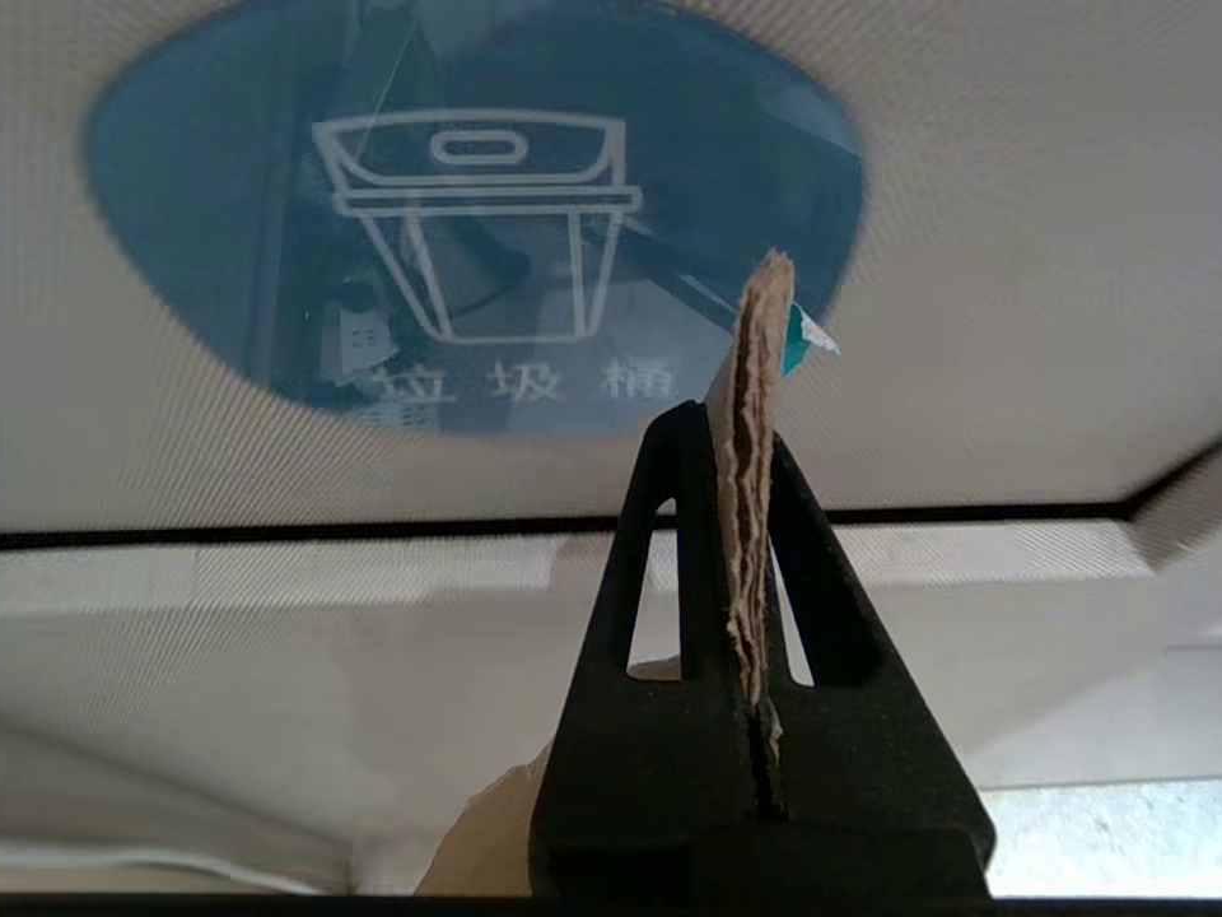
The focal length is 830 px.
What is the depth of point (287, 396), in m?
0.157
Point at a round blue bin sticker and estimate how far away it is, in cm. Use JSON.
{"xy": [231, 217], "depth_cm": 11.6}
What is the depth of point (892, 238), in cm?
13.2
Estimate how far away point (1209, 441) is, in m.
0.207
